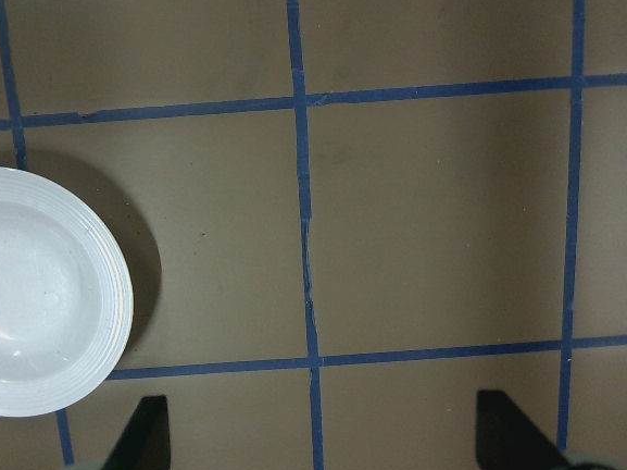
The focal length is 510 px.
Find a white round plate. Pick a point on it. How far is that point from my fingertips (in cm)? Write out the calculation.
Where the fingertips would meet: at (318, 404), depth: about 16.0 cm
White round plate: at (32, 287), depth: about 45.6 cm
Forward = object depth - fingertip depth = 45.6 - 16.0 = 29.6 cm
Right of the fingertips: about -23.7 cm
Down from the fingertips: about 0.2 cm
Straight-line distance = sqrt(forward^2 + right^2 + down^2) = sqrt(29.6^2 + (-23.7)^2 + 0.2^2) = 37.9 cm
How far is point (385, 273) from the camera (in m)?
0.462
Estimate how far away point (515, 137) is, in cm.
44.1
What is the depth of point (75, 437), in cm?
49.1
